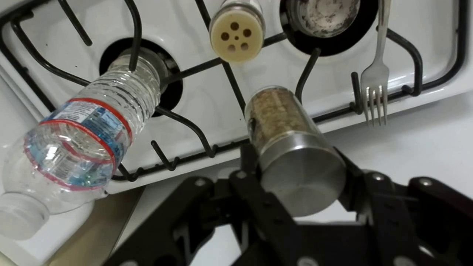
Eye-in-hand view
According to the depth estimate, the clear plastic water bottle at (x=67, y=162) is 18.0cm from the camera.
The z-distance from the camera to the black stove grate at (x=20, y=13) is 27.3cm.
